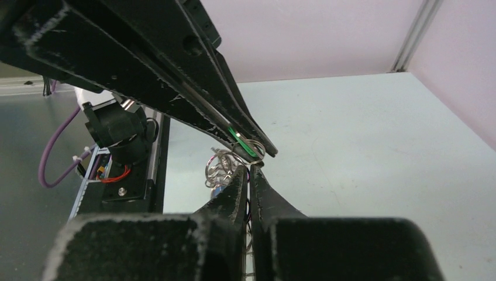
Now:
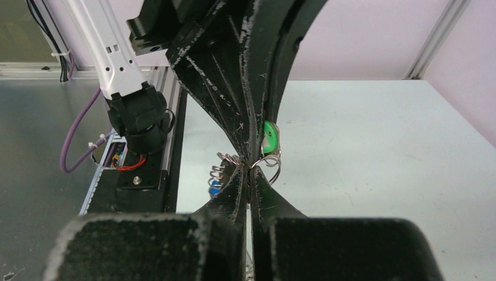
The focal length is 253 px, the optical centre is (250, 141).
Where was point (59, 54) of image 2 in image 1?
hidden
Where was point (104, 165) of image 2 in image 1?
[90, 178]
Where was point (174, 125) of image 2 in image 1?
[158, 134]
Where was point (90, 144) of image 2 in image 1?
[74, 158]
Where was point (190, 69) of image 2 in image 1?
moved
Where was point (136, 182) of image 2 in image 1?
[121, 194]
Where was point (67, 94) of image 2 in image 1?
[51, 108]
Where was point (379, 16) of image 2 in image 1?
[359, 11]
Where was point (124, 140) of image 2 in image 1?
[108, 151]
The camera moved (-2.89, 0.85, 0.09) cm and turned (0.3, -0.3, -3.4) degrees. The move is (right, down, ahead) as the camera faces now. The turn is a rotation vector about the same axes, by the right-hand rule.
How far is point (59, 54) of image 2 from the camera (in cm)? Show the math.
Same point in image 1: hidden, so can't triangulate
Estimated depth ≈ 63.3 cm
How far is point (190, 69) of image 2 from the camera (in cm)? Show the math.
Same point in image 1: it moved, so can't triangulate
Estimated depth ≈ 14.8 cm
